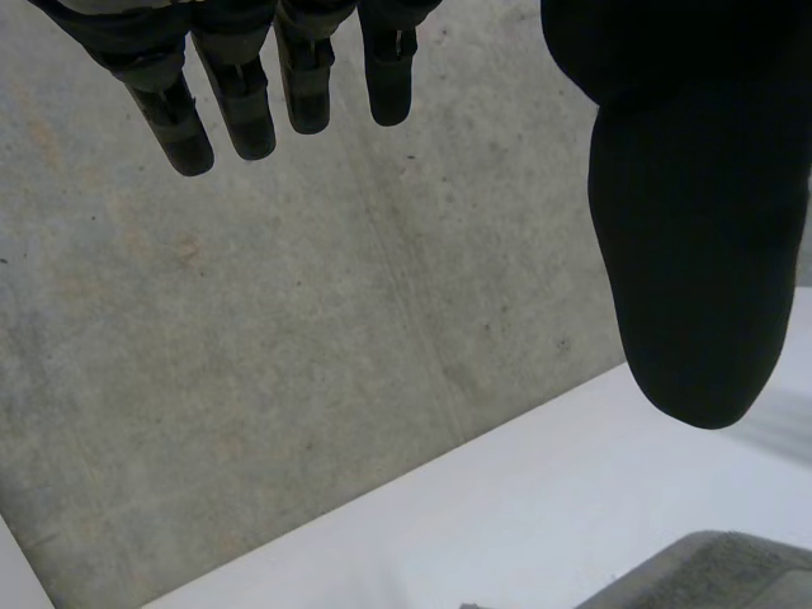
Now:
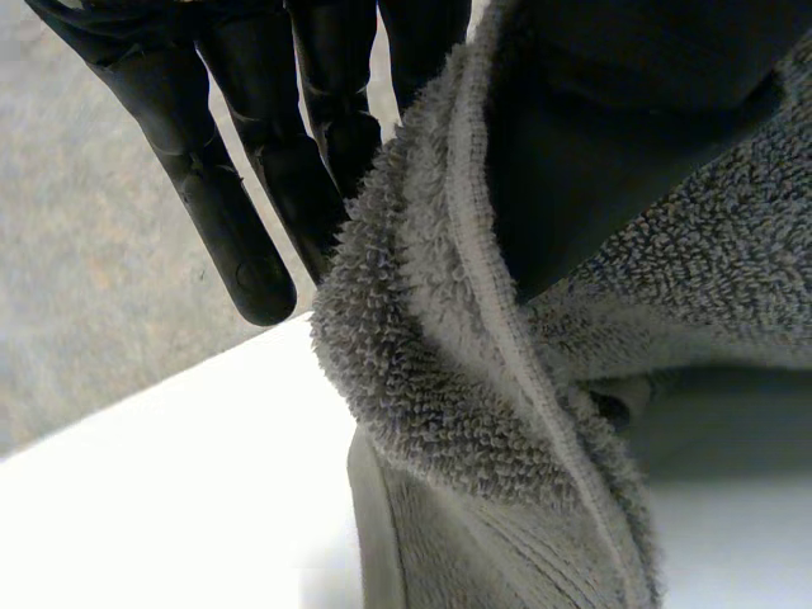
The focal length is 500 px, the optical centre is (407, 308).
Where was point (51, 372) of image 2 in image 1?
[173, 535]
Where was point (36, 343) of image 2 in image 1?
[163, 509]
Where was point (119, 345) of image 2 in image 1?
[233, 510]
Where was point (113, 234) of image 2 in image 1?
[236, 411]
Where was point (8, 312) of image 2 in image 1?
[143, 483]
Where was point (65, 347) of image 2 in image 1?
[187, 512]
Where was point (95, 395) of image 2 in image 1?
[208, 555]
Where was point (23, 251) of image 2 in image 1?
[161, 429]
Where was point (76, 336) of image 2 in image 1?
[197, 503]
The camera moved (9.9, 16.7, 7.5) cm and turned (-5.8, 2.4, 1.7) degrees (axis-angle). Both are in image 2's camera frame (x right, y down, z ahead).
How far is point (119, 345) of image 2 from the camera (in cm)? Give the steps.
Same point in image 1: (233, 510)
Lens distortion: small
Without the rotation = (233, 510) rotated by (5.8, -2.4, -1.7) degrees = (221, 461)
Disparity in y = 461 - 345 = 116 px
Pixels from centre = 461 - 308 = 153 px
Depth = (focal length × move down - pixels from centre × move ahead) / disparity = (500 × 16.7 - 153 × 7.5) / 116 = (8350 - 1147.5) / 116 = 7202.5 / 116 = 62.1 cm
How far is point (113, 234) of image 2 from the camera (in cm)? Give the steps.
Same point in image 1: (236, 411)
Lens distortion: small
Without the rotation = (236, 411) rotated by (5.8, -2.4, -1.7) degrees = (218, 366)
Disparity in y = 366 - 234 = 132 px
Pixels from centre = 366 - 308 = 58 px
Depth = (focal length × move down - pixels from centre × move ahead) / disparity = (500 × 16.7 - 58 × 7.5) / 132 = (8350 - 435) / 132 = 7915 / 132 = 60.0 cm
